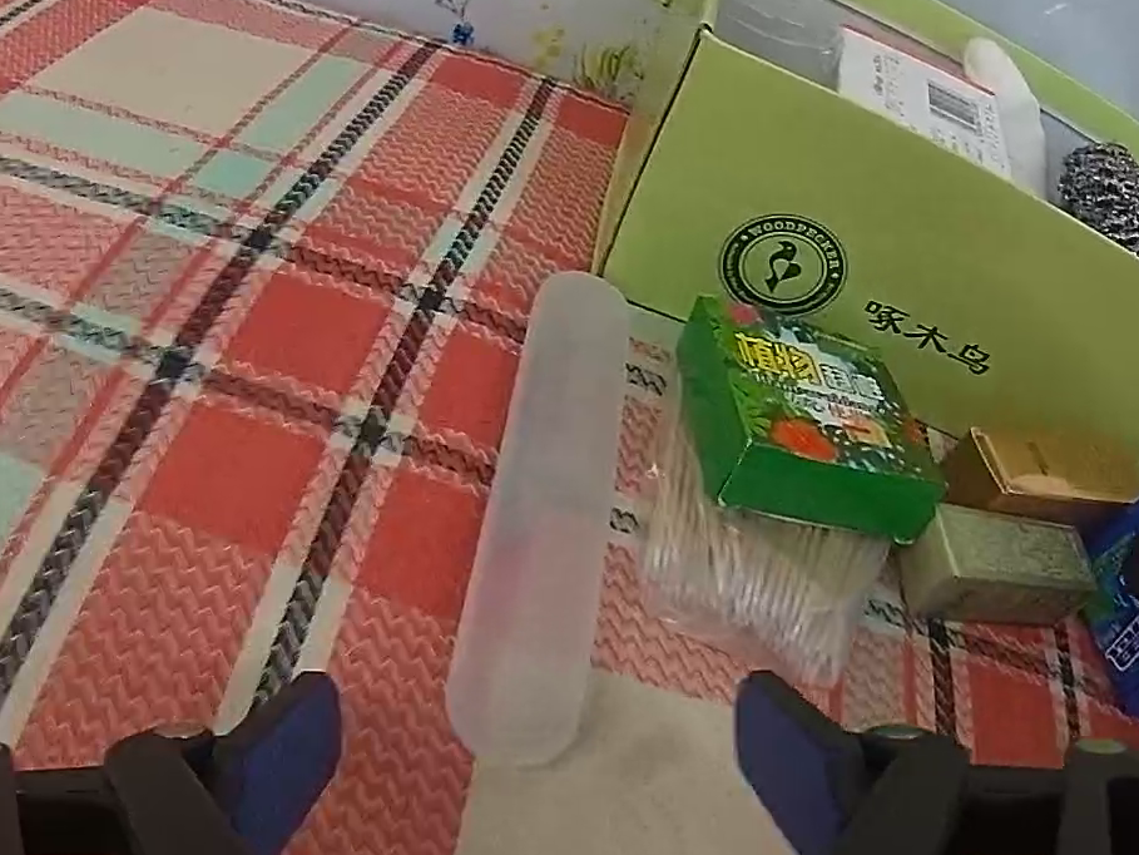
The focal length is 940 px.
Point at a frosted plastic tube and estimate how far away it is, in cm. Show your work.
Location: (540, 554)
Edges: (487, 507), (606, 531)
Apparent size = sqrt((606 - 487)^2 + (531 - 507)^2) = 121 px
True size: about 2.7 cm
Distance from the camera = focal length * true size / apparent size = 940 * 2.7 / 121 = 21.0 cm
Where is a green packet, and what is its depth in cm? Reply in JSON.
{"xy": [798, 424], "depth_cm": 21.5}
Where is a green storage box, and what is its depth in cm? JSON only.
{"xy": [756, 187], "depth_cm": 23.2}
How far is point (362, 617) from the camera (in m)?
0.183
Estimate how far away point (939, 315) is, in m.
0.248
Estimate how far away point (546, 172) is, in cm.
30.2
